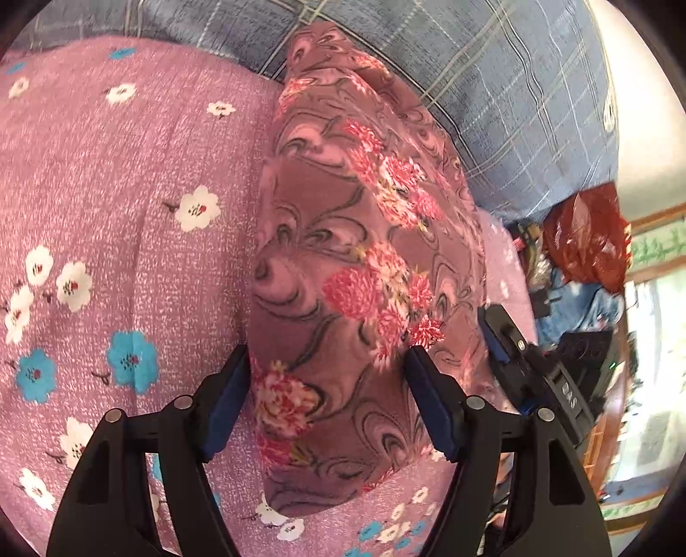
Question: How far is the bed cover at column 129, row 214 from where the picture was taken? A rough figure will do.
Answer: Approximately 0.10 m.

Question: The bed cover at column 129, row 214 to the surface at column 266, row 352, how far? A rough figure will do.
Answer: Approximately 0.09 m.

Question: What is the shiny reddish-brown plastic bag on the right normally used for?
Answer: Holding or carrying things

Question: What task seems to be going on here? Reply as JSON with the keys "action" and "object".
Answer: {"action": "gripping or folding", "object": "patterned cloth"}

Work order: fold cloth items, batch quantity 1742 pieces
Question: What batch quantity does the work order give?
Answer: The work order gives a batch quantity of 1742 pieces.

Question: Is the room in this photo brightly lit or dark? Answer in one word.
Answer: Bright

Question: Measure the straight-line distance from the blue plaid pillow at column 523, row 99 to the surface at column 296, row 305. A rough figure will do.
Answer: Approximately 0.38 m.

